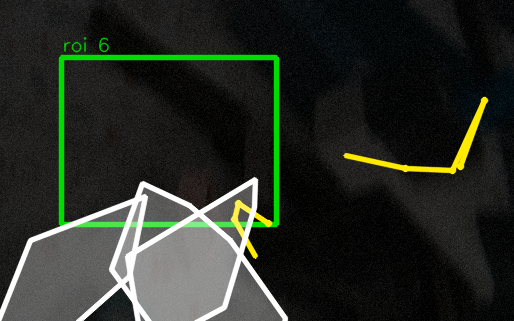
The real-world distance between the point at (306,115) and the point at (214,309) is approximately one hundred eighty-five millimetres.
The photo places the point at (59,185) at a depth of two hundred forty-one millimetres.
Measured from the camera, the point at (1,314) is one hundred ninety-four millimetres away.
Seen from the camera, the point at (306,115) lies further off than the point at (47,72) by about one hundred four millimetres.
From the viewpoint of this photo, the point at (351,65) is four hundred sixty-two millimetres away.
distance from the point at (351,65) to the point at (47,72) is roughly three hundred thirteen millimetres
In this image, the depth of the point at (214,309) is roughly two hundred fifty-seven millimetres.
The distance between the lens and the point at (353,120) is one hundred sixty-two millimetres.
